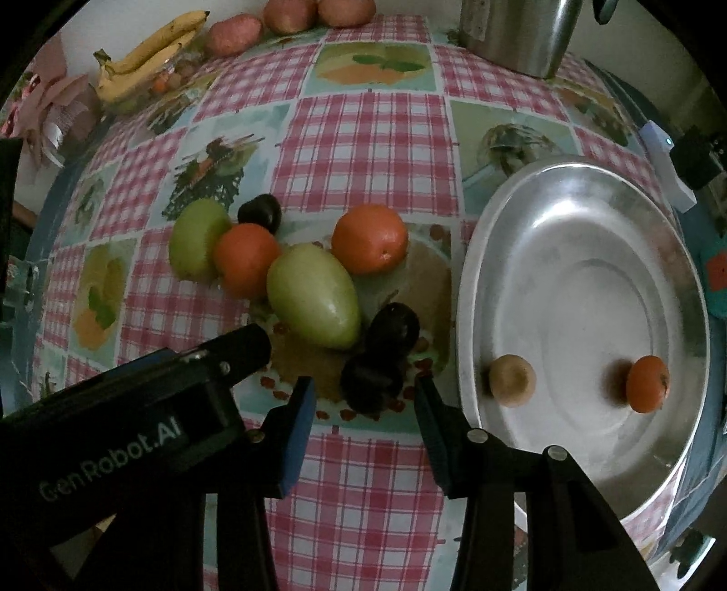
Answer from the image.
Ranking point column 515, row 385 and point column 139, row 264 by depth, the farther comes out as point column 139, row 264.
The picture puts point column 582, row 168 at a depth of 11.5cm.
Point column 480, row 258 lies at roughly 11.2cm from the camera.
